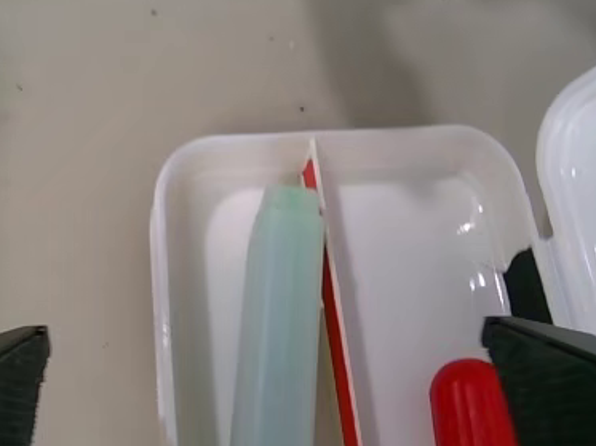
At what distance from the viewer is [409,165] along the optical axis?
178mm

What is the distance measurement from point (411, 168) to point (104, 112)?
87 mm

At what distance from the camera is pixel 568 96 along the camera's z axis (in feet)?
0.541

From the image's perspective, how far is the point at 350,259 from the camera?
168mm

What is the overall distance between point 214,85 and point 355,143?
46mm

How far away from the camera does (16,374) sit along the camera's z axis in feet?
0.266

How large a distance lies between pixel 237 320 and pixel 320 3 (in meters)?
0.107

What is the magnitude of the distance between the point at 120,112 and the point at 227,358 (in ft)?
0.253

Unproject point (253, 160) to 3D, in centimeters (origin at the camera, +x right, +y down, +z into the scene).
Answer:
(-1.2, -1.6, 16.6)

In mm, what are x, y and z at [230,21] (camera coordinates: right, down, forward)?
(-21, -61, 197)

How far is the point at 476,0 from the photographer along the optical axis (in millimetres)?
217

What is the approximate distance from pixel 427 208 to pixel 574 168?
3.6 centimetres

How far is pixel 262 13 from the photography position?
200 millimetres

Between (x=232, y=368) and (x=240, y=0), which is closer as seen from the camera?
(x=232, y=368)

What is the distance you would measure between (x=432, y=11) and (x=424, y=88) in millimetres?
28

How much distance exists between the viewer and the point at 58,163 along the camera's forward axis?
0.552 feet

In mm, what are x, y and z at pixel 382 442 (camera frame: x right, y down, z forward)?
(20, 53, 152)

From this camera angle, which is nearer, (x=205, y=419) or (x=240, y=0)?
(x=205, y=419)

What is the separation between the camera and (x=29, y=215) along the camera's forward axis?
161 millimetres

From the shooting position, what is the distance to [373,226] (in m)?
0.173
